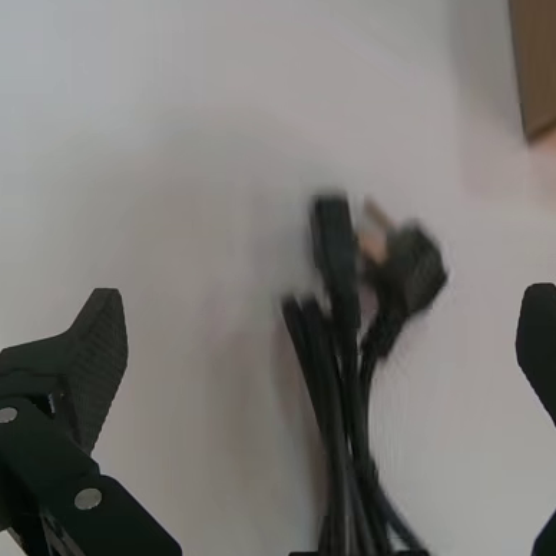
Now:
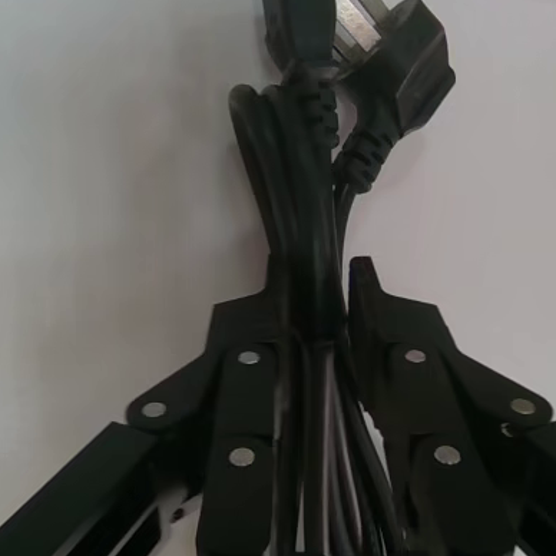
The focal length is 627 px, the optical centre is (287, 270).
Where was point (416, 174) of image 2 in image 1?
[431, 343]
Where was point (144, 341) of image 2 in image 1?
[237, 473]
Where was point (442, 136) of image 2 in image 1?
[450, 314]
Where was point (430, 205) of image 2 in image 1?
[443, 366]
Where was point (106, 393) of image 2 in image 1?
[212, 512]
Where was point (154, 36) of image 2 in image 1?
[245, 255]
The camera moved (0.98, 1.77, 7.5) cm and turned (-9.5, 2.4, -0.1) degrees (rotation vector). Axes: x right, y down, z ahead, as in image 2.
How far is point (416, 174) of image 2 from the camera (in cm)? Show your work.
Match in image 1: (431, 343)
Lens distortion: small
With the camera's turn undone = (431, 343) rotated by (9.5, -2.4, 0.1) degrees = (403, 239)
Parallax in y = 239 - 174 = 65 px
Pixels from centre = 239 - 270 = -31 px
Depth = (focal length * move down - pixels from centre * move ahead) / parallax = (627 * 1.77 - (-31) * 7.5) / 65 = (1109.79 - (-232.5)) / 65 = 1342.29 / 65 = 20.7 cm
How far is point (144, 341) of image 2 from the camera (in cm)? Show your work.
Match in image 1: (237, 473)
Lens distortion: small
With the camera's turn undone = (237, 473) rotated by (9.5, -2.4, 0.1) degrees = (213, 364)
Parallax in x = 213 - 144 = 69 px
Pixels from centre = 213 - 287 = -74 px
Depth = (focal length * move right - pixels from centre * move ahead) / parallax = (627 * 0.98 - (-74) * 7.5) / 69 = (614.46 - (-555)) / 69 = 1169.46 / 69 = 16.9 cm
